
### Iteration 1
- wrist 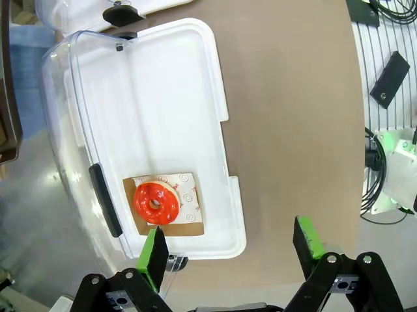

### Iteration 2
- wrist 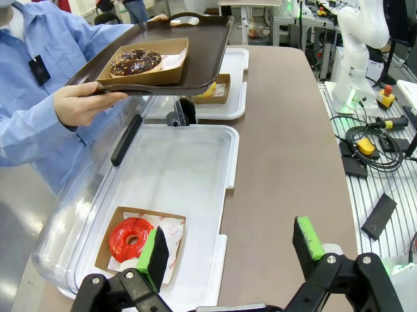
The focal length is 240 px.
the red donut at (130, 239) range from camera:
39.0 cm.
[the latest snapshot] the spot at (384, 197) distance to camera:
61.9 cm.
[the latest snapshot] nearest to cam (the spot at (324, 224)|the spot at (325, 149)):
The spot at (324, 224).
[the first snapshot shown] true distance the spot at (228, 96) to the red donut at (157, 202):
22.3 cm.
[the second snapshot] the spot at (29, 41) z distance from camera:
40.9 cm.
